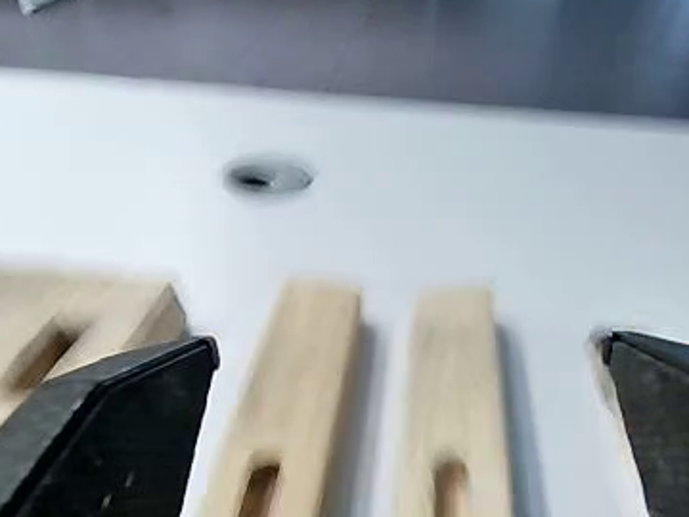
Prompt: Tell me the distance between the camera and the point at x=284, y=134. (Unit: centimeters) Return JSON.
Response: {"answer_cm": 43.0}

Prompt: Give me the depth of the point at x=288, y=161. (Unit: centimeters) Return JSON.
Response: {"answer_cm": 39.7}

Prompt: Tell me the distance between the point at x=169, y=290 and the point at x=288, y=161. (Unit: centimeters) Return JSON.
Response: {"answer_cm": 17.5}

Prompt: I want the one farther from the camera, the point at x=169, y=290 or the point at x=146, y=404. Return JSON.
Response: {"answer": "point at x=169, y=290"}

Prompt: How far back from the lens is the point at x=328, y=401 (centimeters)? Return JSON.
Response: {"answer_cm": 19.5}

Prompt: Which is nearest the camera out of the point at x=253, y=406 and the point at x=567, y=372? Return JSON.
Response: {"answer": "point at x=253, y=406"}

